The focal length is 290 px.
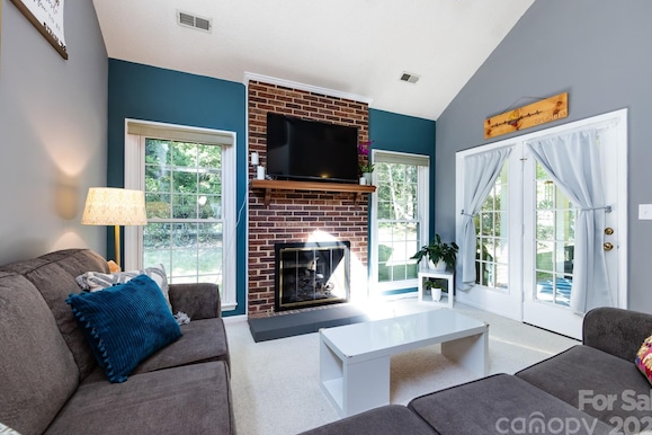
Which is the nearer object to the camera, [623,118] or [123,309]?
[123,309]

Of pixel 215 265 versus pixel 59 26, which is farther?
pixel 215 265

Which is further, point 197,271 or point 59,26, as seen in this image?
point 197,271

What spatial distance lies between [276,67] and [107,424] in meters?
3.09

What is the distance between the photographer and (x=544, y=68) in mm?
2858

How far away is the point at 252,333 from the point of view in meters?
2.73

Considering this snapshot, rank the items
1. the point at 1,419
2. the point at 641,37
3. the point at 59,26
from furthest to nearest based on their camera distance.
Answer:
the point at 641,37
the point at 59,26
the point at 1,419

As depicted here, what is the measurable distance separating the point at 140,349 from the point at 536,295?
11.4ft

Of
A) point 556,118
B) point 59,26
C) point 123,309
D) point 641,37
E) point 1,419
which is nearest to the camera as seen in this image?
point 1,419

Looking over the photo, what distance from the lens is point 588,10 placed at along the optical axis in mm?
2530

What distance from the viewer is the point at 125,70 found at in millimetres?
2791

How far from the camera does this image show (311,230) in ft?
11.2

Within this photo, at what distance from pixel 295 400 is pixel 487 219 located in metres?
3.01

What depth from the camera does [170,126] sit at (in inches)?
114

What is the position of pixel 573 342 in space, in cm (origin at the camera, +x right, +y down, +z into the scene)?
(226, 113, 255)

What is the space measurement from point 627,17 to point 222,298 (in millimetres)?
4479

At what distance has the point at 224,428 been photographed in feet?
3.07

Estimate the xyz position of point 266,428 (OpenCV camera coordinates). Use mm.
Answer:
(-317, 1131, 1554)

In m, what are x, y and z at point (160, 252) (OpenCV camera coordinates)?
(-1.68, 0.36, 2.98)

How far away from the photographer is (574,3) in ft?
8.59

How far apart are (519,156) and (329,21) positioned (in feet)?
8.02

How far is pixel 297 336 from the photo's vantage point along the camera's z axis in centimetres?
275

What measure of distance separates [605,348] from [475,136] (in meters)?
2.75
